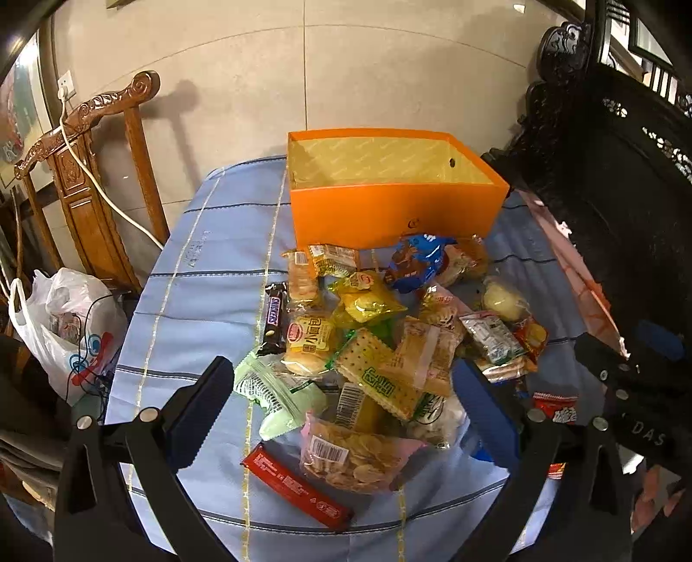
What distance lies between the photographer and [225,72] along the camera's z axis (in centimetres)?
37.0

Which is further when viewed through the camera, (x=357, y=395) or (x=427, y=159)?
(x=427, y=159)

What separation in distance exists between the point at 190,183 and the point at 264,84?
32.8cm

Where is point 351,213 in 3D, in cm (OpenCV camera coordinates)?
(1.0, -9.7, 34.4)

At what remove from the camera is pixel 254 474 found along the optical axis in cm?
21.2

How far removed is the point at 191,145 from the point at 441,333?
2.129 feet

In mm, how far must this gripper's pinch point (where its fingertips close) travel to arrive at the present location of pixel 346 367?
110

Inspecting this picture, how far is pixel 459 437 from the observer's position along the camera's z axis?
0.240 m

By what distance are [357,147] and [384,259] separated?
251mm

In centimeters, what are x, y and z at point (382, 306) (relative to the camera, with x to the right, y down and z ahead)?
(4.0, 2.1, 27.1)

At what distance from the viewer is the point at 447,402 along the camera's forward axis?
22.3 centimetres

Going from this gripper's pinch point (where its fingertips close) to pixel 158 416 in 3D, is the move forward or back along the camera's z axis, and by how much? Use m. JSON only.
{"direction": "back", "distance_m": 0.071}

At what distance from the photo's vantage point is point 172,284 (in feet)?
1.169

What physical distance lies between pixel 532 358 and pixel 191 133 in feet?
2.526

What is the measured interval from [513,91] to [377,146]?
0.369 metres

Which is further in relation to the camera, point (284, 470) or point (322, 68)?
point (322, 68)

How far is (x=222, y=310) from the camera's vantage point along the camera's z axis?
334 mm

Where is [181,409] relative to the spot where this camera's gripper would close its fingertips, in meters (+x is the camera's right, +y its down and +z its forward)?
(-0.051, 0.004, -0.065)

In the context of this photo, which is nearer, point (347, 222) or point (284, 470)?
point (284, 470)

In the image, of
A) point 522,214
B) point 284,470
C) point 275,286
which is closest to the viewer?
point 284,470

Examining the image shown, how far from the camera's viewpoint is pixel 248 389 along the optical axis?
0.257 m

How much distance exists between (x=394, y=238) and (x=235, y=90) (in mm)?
451

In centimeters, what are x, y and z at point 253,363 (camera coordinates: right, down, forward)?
(-10.0, 8.5, 27.4)

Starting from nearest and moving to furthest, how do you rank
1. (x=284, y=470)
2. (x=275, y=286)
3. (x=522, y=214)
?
(x=284, y=470) → (x=275, y=286) → (x=522, y=214)

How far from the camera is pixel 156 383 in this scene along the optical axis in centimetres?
26.4

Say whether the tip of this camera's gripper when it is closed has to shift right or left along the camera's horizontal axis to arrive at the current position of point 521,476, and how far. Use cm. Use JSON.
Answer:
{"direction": "right", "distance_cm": 4.3}

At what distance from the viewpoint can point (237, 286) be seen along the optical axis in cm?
35.8
